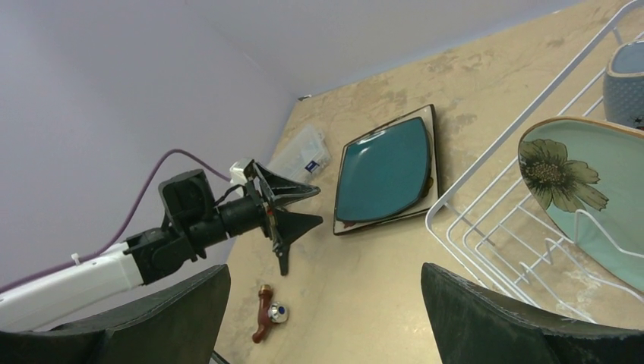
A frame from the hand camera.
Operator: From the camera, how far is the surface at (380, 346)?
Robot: 0.455 m
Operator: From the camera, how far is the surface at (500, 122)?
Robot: 0.488 m
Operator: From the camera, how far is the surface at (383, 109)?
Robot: 0.705 m
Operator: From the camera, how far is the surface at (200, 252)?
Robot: 0.502 m
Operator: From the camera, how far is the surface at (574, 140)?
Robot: 0.254 m
